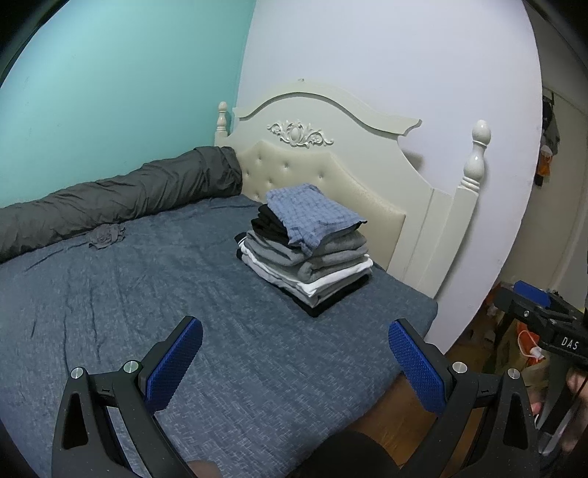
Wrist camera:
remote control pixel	Not in the image.
point (252, 347) vs the bed seen at (147, 294) closest	Point (252, 347).
headboard (x, y)	(331, 172)
point (160, 152) camera depth	42.9 in.
depth of point (474, 349)	41.5 in.
